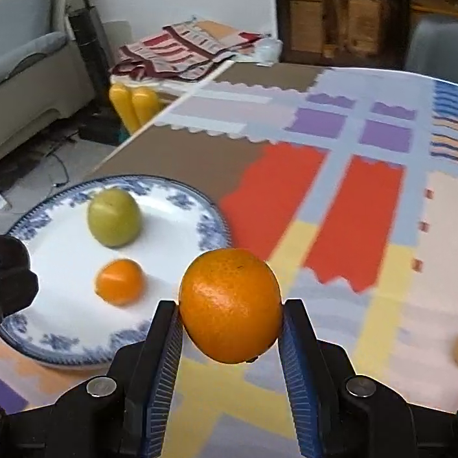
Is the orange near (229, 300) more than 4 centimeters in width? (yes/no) No
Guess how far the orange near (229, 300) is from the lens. The orange near (229, 300) sits about 106 millimeters away.
